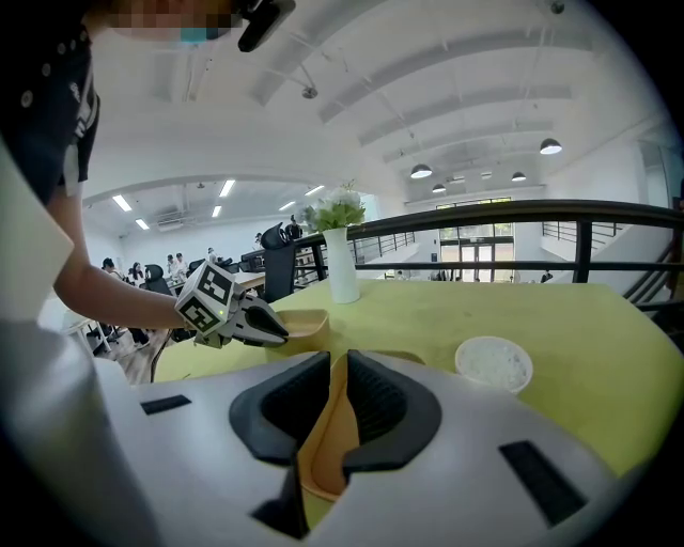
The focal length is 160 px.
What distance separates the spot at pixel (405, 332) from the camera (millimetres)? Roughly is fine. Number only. 309
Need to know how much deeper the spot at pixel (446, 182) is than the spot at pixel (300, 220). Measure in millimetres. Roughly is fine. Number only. 4268
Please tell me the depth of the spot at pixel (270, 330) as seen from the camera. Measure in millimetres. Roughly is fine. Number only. 295
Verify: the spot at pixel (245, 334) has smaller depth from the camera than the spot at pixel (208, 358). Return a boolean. true
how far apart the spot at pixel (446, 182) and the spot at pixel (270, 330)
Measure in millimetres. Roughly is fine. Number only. 6796
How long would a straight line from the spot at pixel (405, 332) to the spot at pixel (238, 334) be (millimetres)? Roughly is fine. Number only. 311
